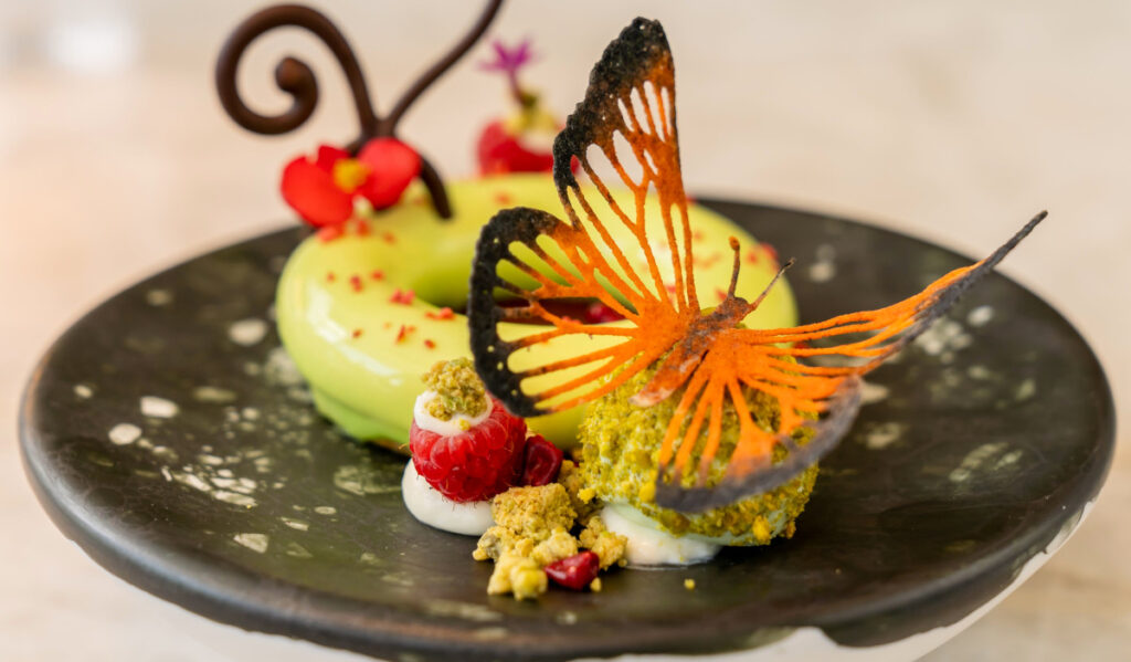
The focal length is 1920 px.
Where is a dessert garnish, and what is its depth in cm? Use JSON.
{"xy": [672, 303], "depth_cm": 32.7}
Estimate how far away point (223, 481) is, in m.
0.35
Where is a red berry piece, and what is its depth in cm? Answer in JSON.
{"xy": [472, 456], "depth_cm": 31.8}
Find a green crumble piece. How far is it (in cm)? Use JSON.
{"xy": [640, 453], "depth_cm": 30.5}
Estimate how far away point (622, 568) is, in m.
0.31
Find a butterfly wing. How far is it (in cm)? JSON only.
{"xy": [591, 243], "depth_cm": 30.5}
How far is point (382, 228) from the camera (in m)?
0.40
